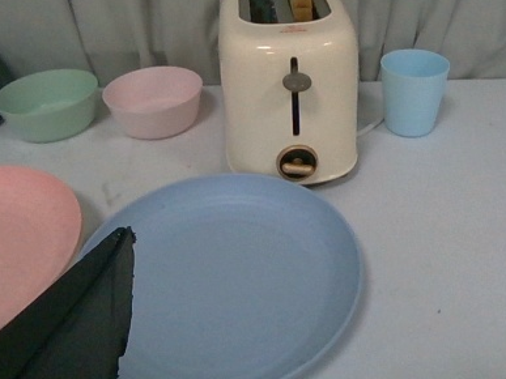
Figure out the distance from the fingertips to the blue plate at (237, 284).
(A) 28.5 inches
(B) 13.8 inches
(B)
